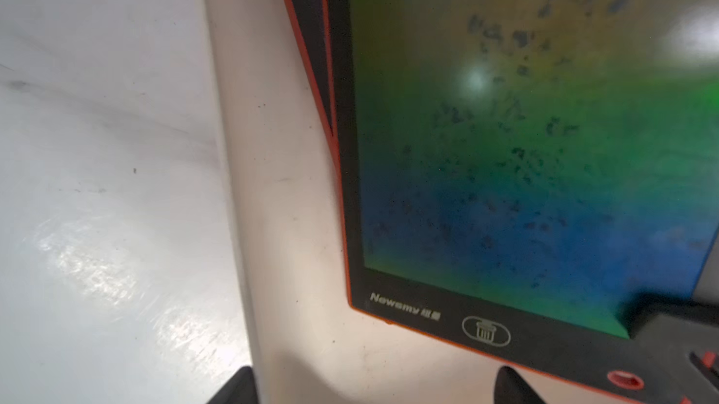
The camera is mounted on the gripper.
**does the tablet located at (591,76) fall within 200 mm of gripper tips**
yes

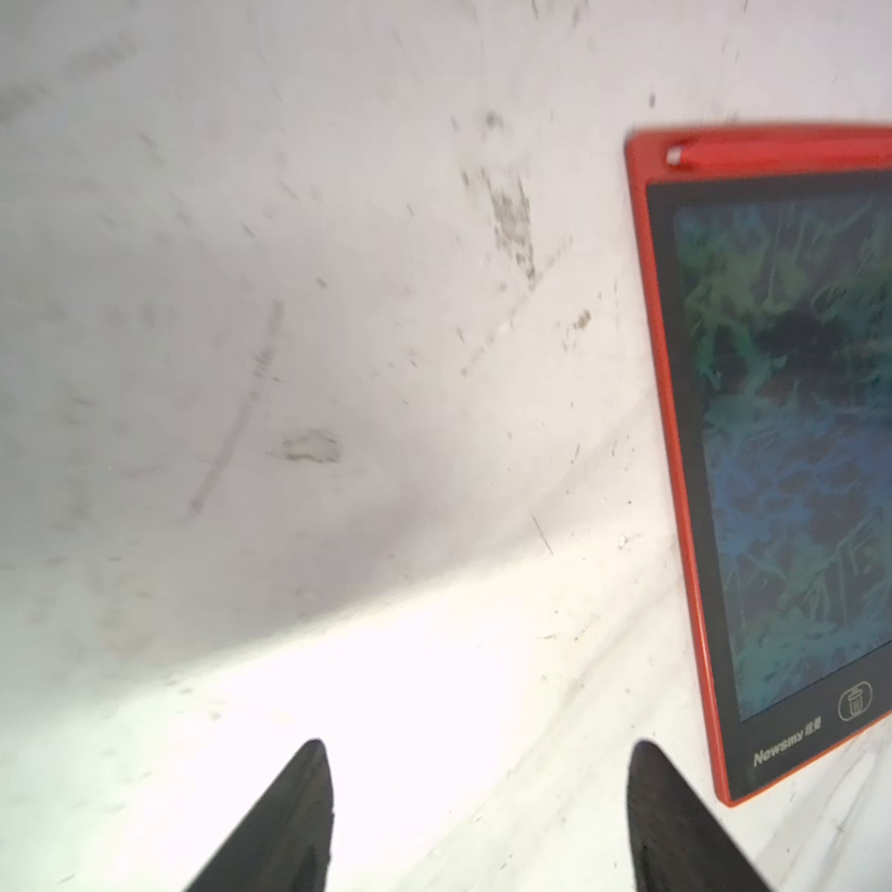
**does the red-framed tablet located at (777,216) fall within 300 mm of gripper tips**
yes

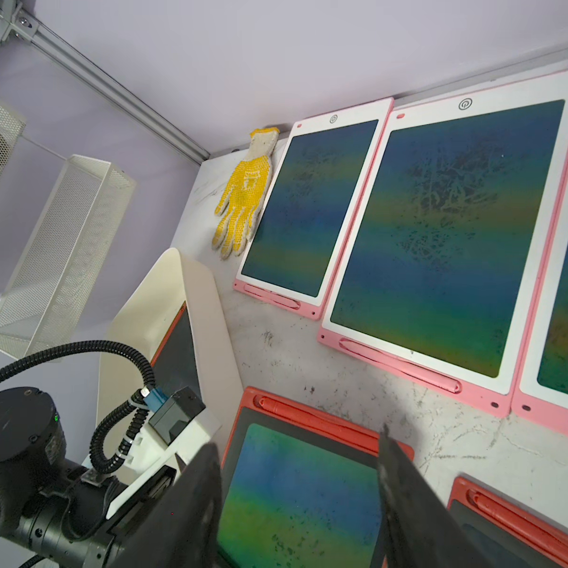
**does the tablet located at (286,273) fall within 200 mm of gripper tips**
no

